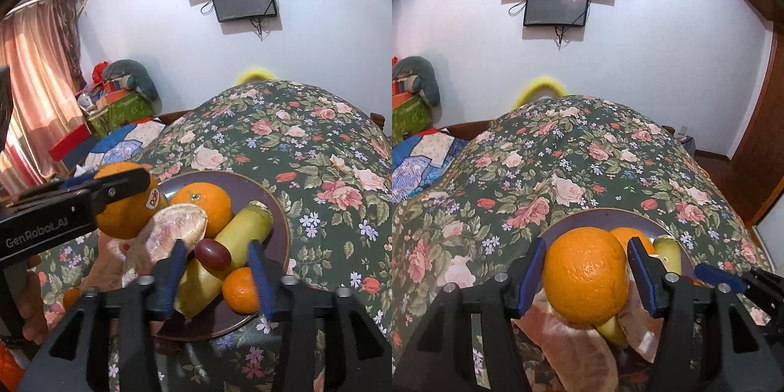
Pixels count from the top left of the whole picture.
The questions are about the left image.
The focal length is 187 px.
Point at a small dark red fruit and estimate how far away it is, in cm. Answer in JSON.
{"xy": [212, 254], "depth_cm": 11.5}
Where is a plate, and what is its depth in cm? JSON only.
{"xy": [280, 238], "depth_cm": 15.6}
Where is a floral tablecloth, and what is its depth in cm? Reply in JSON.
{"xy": [341, 181], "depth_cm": 20.9}
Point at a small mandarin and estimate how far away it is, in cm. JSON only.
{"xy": [240, 291], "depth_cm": 11.1}
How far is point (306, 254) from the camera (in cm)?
15.0
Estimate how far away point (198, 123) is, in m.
0.470
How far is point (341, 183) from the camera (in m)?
0.206
